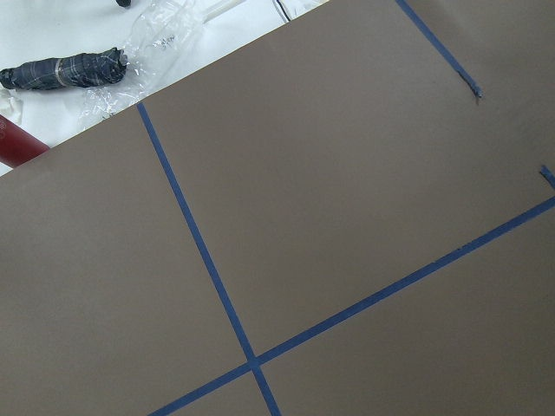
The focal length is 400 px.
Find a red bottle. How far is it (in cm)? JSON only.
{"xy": [13, 142], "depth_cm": 61.7}
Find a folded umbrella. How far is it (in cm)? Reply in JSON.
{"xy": [62, 67], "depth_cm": 71.3}
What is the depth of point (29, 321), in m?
0.51
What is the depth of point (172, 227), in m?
0.52
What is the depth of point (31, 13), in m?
0.83
